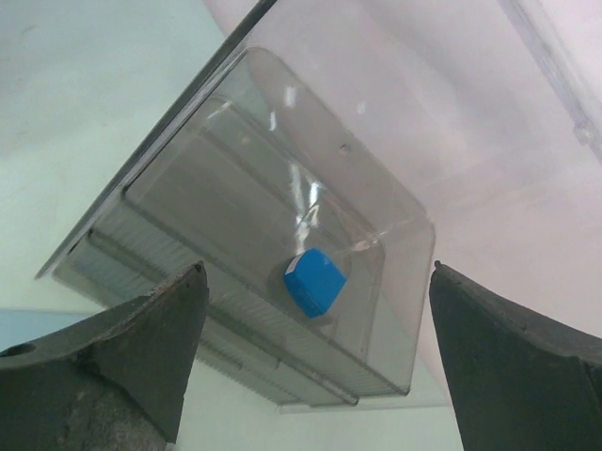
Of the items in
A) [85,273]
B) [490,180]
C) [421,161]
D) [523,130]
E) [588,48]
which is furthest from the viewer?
[421,161]

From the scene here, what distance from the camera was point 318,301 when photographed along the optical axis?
30.9cm

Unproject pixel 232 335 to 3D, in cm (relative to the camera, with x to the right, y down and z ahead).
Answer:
(-4.8, 7.8, 29.0)

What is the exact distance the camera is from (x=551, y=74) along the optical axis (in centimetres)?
35.4

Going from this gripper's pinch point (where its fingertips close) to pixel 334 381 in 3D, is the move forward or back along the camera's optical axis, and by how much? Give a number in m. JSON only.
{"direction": "forward", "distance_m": 0.162}

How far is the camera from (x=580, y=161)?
0.37 m

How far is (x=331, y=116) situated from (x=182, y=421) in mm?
285

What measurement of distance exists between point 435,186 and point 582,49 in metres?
0.19

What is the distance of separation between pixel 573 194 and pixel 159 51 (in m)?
0.46

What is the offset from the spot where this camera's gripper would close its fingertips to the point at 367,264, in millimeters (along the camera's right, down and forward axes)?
(61, 23, 260)

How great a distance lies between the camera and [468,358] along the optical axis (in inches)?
4.22

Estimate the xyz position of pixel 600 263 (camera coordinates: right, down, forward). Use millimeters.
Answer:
(306, 39, 395)

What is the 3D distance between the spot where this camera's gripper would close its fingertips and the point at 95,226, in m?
0.15

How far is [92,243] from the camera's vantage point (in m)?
0.25

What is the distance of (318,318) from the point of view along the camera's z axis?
0.32 meters

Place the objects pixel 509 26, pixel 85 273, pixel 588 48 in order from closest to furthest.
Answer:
pixel 85 273, pixel 588 48, pixel 509 26

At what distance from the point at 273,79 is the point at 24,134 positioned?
0.21 m

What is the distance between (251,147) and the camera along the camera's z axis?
36.3cm

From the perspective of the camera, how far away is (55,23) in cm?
39.1

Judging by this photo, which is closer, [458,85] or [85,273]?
[85,273]

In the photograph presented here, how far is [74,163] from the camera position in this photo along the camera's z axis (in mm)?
358

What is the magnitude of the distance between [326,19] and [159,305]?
436 mm

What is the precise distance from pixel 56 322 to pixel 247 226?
158 millimetres

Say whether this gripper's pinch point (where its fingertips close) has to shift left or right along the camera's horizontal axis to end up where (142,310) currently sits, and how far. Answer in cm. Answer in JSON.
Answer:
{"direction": "left", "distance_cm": 4.5}

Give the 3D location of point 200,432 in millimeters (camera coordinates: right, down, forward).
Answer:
(-85, 176, 347)

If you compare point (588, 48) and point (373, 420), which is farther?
point (373, 420)

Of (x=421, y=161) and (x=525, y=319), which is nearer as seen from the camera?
(x=525, y=319)
